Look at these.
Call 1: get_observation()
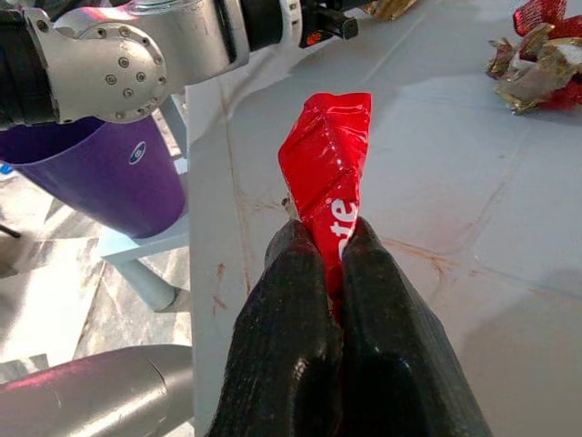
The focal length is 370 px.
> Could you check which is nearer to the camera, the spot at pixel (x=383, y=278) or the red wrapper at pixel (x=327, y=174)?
The spot at pixel (x=383, y=278) is closer.
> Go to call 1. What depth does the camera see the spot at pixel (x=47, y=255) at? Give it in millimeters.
Somewhere near 1093 millimetres.
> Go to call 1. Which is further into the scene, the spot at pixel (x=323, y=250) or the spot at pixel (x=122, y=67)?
Farther: the spot at pixel (x=122, y=67)
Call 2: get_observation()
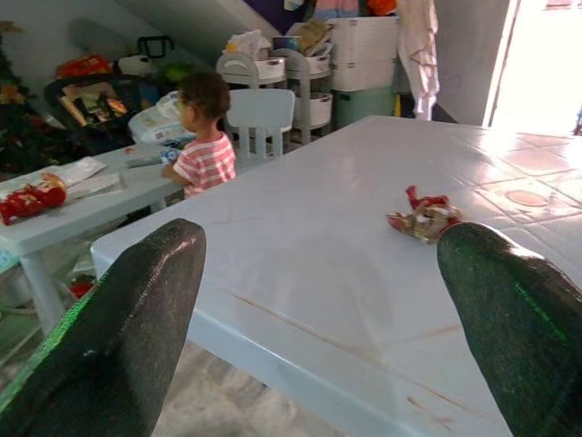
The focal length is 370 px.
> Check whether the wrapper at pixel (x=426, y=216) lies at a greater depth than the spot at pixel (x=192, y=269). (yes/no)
yes
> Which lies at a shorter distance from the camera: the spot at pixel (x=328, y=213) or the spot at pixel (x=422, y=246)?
That would be the spot at pixel (x=422, y=246).
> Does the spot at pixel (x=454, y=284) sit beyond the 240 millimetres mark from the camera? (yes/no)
no
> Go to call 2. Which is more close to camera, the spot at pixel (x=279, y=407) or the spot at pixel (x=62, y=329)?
The spot at pixel (x=62, y=329) is nearer the lens.
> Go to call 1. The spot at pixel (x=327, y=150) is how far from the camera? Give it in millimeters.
I'd estimate 88 millimetres.
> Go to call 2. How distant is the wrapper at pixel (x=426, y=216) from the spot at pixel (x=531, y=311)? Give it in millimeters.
~316 millimetres
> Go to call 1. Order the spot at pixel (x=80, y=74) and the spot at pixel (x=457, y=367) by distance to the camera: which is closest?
Closer: the spot at pixel (x=457, y=367)
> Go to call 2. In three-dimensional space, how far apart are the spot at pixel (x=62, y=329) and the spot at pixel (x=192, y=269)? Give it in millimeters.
Close to 32 millimetres.
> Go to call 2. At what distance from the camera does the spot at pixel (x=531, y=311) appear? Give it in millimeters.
67 millimetres from the camera.
